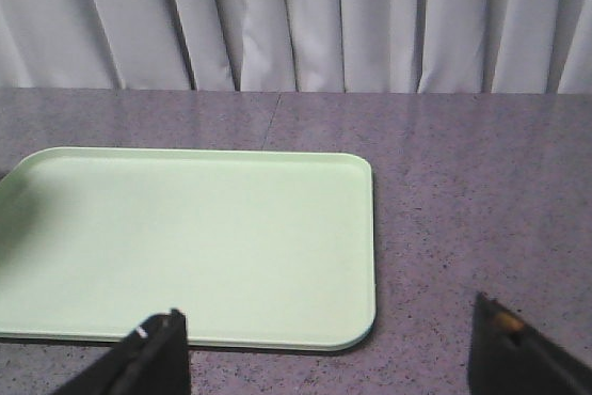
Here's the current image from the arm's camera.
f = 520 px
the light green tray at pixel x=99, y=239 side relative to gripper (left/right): left
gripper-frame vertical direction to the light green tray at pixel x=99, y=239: down
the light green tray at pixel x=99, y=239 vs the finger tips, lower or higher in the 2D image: higher
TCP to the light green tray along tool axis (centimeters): 32.7
